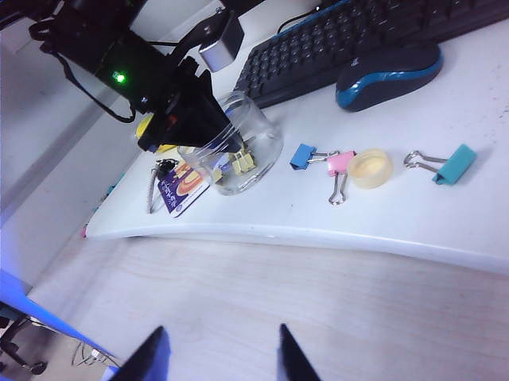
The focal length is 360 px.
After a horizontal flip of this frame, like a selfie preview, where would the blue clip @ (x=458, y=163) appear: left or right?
Left
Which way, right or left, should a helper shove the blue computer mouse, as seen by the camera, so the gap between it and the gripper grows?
Right
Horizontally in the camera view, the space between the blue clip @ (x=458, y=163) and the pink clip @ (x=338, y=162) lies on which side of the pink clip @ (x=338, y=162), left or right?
Right
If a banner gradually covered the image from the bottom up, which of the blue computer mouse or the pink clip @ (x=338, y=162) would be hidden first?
The pink clip
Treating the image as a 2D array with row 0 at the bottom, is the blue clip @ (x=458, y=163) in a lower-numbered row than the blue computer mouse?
Yes
